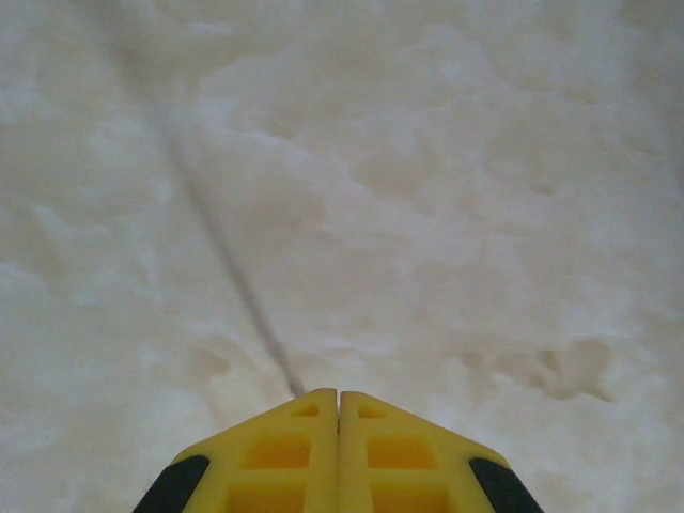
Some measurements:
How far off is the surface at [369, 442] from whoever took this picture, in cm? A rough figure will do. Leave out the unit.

7

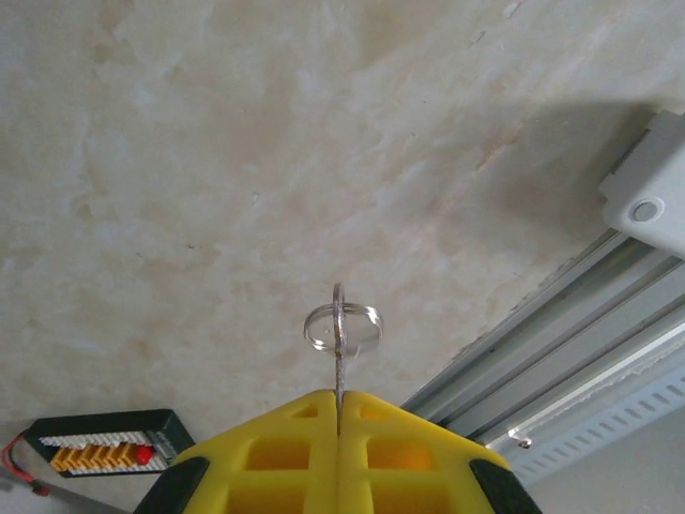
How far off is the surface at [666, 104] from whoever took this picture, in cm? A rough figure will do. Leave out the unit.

19

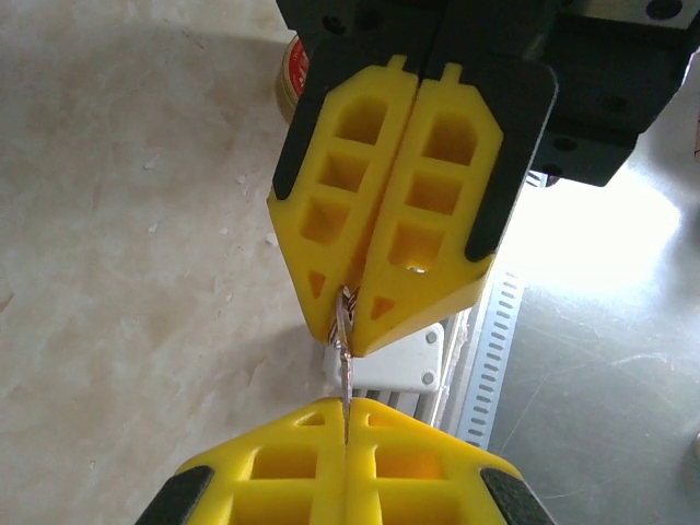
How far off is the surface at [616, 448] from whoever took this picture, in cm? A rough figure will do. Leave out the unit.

47

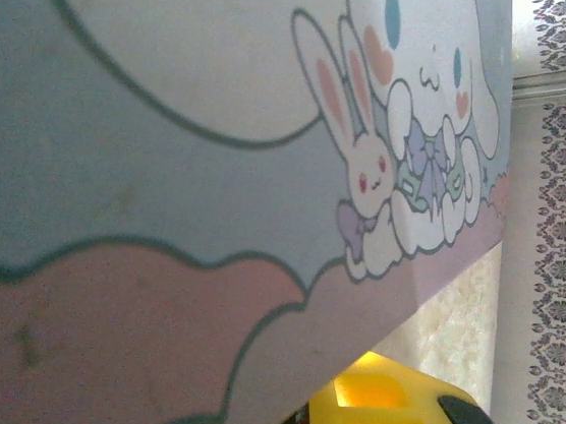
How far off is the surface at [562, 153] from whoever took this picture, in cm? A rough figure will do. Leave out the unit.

63

